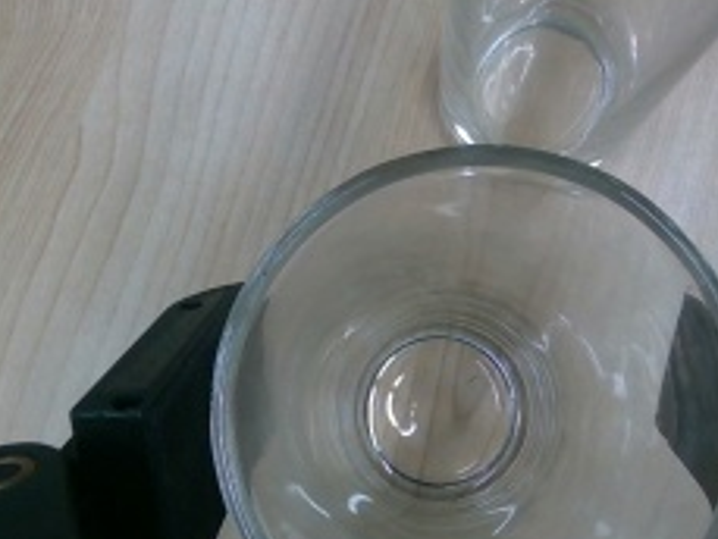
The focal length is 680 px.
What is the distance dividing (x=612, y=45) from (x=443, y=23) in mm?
51

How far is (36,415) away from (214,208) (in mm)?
77

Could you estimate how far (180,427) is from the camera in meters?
0.078

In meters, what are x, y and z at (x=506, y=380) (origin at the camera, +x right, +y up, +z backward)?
(0.040, -0.030, -0.178)

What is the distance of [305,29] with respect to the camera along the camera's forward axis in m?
0.210

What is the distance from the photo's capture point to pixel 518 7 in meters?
0.205

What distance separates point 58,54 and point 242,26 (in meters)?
0.057

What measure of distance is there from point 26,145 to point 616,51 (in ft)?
0.582

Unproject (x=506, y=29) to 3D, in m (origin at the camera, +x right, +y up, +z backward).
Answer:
(0.044, 0.071, -0.204)

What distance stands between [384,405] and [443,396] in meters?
0.016

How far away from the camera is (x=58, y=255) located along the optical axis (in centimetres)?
20.2

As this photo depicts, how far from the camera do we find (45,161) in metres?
0.209

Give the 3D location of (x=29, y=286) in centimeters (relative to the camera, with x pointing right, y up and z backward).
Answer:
(-9.4, -0.5, -20.1)

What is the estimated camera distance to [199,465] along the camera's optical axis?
0.275 ft

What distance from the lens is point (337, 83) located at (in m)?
0.206

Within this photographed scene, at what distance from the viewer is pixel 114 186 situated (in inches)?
8.08

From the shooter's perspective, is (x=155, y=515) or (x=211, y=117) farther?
(x=211, y=117)

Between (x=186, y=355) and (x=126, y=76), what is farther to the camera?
(x=126, y=76)

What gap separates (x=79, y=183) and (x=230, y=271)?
0.174 ft

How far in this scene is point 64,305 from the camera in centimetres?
19.9
